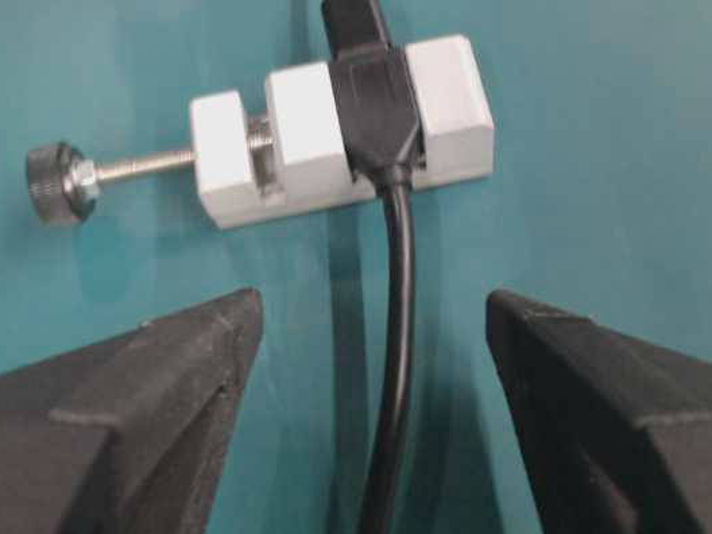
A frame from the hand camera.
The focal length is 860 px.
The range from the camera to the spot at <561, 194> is 7.4 inches.
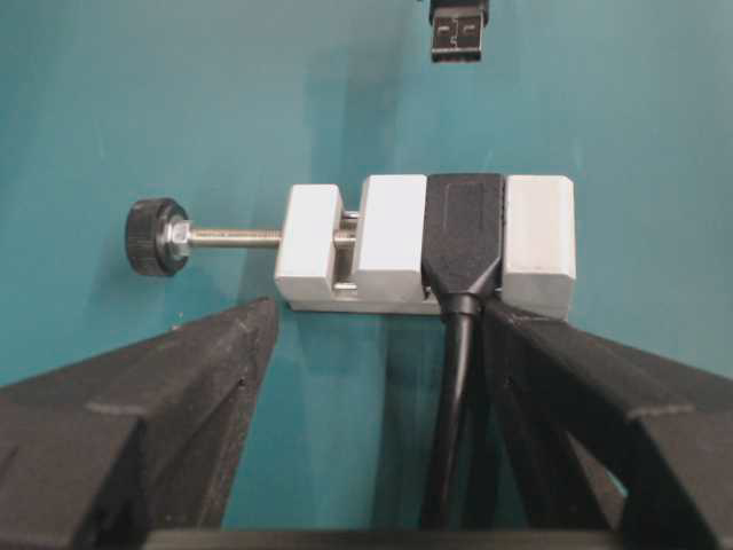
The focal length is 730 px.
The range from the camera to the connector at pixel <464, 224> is 5.7 inches.
